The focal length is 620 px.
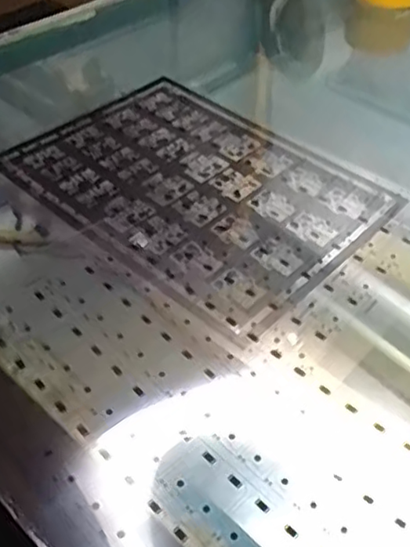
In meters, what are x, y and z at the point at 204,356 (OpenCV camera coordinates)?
(0.000, 0.044, 0.334)

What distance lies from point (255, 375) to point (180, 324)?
52 mm

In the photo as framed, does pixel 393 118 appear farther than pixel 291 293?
Yes

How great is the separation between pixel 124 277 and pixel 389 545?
0.655 ft

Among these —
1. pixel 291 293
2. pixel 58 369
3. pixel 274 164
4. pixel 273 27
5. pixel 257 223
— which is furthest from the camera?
pixel 273 27

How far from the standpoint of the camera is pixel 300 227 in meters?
0.41

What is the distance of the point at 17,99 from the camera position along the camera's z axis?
0.69m

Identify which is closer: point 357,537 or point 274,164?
point 357,537

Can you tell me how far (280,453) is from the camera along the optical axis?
29.7 cm

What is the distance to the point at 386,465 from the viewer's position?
291 millimetres

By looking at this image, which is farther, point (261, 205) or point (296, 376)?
point (261, 205)

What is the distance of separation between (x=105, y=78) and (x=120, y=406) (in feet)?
1.88

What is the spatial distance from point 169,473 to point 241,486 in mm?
33

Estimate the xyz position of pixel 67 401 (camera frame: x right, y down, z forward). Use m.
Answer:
(-0.067, 0.062, 0.304)

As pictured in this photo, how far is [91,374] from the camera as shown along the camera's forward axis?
0.32 meters

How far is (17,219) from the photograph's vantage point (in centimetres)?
66.4

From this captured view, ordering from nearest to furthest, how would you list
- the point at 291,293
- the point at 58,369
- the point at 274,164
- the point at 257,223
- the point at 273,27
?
the point at 58,369 → the point at 291,293 → the point at 257,223 → the point at 274,164 → the point at 273,27

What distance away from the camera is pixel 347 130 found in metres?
0.92

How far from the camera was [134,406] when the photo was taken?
1.014ft

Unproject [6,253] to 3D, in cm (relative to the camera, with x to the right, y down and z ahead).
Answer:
(-20.0, -2.0, 63.6)

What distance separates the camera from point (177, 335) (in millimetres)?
342

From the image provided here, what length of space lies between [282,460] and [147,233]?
0.17 meters

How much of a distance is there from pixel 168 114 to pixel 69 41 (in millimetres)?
216
